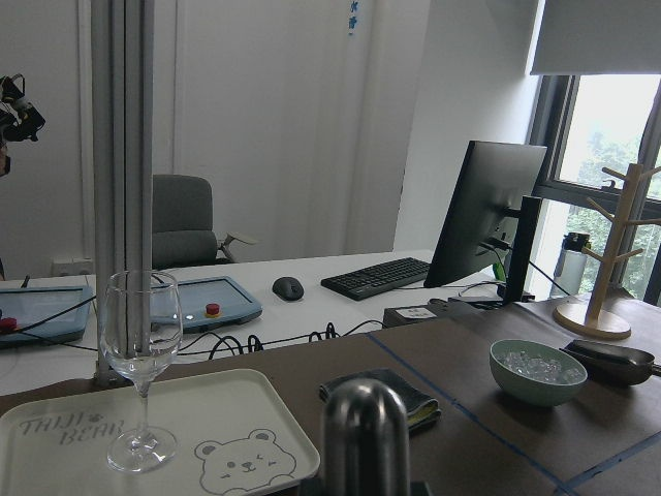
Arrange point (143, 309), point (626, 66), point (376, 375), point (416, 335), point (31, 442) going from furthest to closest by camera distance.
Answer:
point (626, 66) → point (416, 335) → point (376, 375) → point (31, 442) → point (143, 309)

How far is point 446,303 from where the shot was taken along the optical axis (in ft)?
3.78

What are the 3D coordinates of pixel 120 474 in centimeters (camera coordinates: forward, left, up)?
(48.2, 21.2, -22.5)

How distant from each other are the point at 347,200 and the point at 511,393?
6.902ft

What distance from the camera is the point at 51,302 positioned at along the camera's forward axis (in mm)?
1025

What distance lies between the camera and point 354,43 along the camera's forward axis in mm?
2522

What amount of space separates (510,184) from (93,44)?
94.5 cm

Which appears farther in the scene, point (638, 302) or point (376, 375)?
point (638, 302)

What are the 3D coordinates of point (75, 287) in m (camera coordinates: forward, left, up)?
(1.093, 0.581, -0.084)

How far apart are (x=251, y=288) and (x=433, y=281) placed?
1.673 ft

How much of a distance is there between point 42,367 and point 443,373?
0.68 meters

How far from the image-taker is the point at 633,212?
117.4 centimetres

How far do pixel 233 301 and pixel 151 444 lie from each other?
0.62 m

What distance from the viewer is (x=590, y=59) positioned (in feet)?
7.65

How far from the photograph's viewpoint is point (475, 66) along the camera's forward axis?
242.5 centimetres

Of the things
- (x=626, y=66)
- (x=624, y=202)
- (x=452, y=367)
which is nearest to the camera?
(x=452, y=367)

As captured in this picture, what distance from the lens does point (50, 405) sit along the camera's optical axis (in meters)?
0.56

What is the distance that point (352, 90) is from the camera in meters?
2.58

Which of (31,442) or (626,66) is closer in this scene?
(31,442)

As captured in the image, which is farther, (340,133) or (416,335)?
(340,133)

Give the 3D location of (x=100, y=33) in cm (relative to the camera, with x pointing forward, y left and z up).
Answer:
(50.7, 24.4, 23.0)

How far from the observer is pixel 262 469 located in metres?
0.51

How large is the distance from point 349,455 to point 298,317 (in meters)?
1.03
